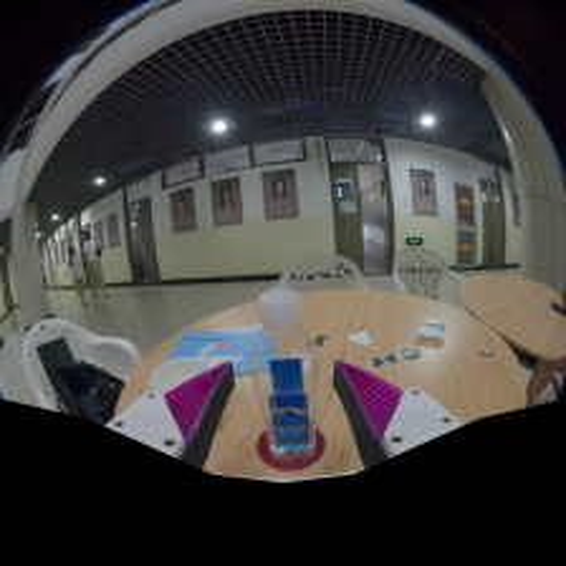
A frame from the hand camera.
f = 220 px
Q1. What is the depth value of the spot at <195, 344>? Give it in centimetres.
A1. 51.6 centimetres

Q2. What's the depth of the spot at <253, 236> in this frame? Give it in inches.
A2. 162.7 inches

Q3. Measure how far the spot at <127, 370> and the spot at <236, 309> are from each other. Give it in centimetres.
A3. 171.2 centimetres

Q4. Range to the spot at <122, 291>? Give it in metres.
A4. 4.616 metres

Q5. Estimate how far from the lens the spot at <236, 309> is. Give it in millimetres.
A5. 740 millimetres

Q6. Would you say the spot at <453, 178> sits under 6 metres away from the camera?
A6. Yes

